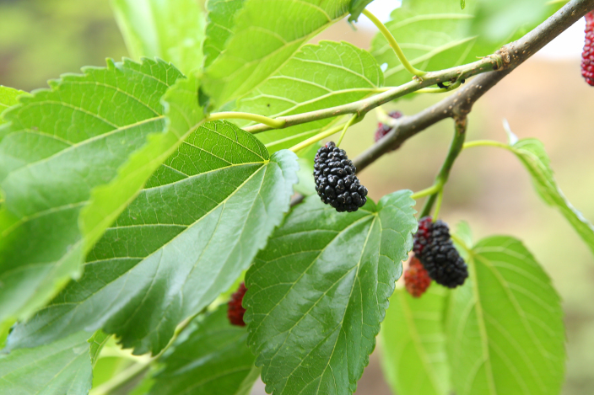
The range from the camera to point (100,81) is 140 mm.
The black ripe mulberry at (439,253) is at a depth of 196 mm.
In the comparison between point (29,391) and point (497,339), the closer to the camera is point (29,391).
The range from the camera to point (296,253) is 167 mm.
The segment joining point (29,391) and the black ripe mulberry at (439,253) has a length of 128 mm.
